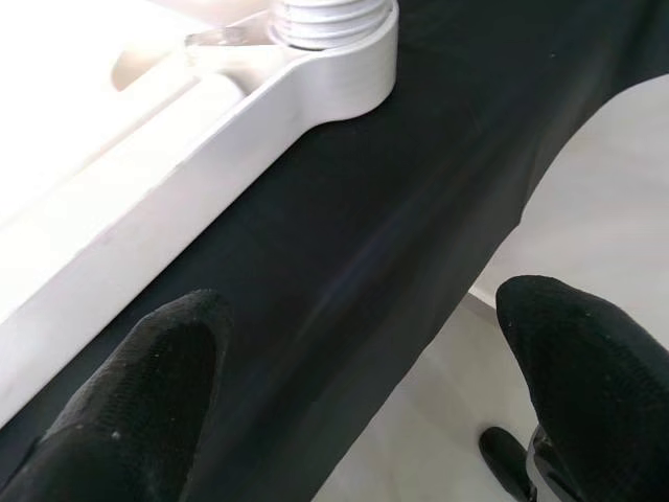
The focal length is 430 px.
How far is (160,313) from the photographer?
3.34 inches

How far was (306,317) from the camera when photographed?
6.93 inches

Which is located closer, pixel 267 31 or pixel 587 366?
pixel 587 366

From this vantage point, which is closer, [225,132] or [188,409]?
[188,409]

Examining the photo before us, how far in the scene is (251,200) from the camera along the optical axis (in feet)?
0.680

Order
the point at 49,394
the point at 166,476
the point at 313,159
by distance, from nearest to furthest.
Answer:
the point at 166,476
the point at 49,394
the point at 313,159

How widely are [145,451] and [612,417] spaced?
70mm

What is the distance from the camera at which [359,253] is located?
0.624ft

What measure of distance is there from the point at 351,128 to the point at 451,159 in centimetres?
5.5

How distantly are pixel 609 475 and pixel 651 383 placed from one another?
1.6 cm

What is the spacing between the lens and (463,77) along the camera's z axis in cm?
24.6

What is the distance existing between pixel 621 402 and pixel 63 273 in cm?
15.2

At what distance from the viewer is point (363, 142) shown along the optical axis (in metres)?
0.224

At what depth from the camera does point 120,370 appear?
6.7cm

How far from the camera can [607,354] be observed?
0.222 feet

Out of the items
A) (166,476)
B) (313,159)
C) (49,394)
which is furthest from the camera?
(313,159)

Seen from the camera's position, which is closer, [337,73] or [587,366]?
[587,366]

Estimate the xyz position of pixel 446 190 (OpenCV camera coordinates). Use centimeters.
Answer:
(5.2, -2.9, 21.1)

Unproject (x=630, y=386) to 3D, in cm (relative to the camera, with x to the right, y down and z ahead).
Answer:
(4.3, 2.0, 6.3)

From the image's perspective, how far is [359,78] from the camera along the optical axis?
8.30 inches

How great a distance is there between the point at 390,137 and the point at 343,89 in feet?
0.113

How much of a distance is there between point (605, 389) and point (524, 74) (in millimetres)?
226

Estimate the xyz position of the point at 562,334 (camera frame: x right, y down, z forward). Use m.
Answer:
(0.040, 0.015, 0.078)
